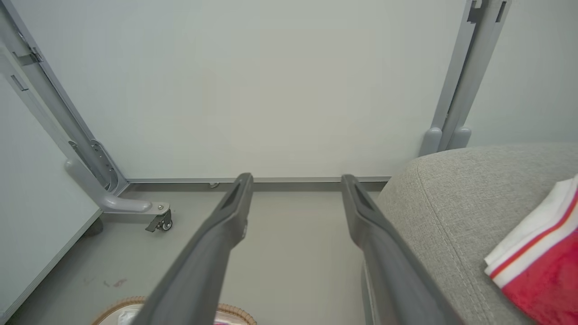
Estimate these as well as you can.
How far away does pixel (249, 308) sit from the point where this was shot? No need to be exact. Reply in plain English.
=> Its depth is about 470 mm.
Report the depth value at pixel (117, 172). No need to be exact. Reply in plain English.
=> I'd estimate 727 mm.
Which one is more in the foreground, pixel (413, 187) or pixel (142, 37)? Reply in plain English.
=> Pixel (413, 187), I think.
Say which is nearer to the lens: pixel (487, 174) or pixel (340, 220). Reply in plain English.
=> It looks like pixel (487, 174) is nearer.
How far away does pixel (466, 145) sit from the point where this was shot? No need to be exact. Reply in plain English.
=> Estimated at 549 mm.
